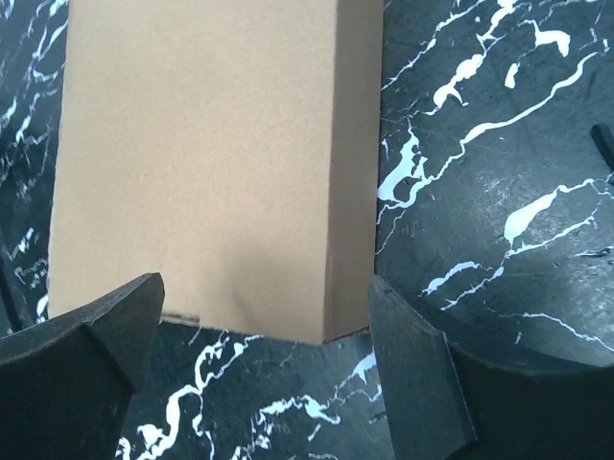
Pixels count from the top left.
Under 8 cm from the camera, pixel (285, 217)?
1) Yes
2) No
2
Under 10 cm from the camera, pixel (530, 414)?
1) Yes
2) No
1
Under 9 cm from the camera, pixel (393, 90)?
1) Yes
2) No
2
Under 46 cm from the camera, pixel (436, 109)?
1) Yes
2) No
1
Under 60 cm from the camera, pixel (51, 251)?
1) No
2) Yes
2
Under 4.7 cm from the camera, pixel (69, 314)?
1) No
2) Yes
1
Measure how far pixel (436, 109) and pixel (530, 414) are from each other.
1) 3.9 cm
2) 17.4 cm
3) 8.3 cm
2
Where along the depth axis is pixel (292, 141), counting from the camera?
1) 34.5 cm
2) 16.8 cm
2
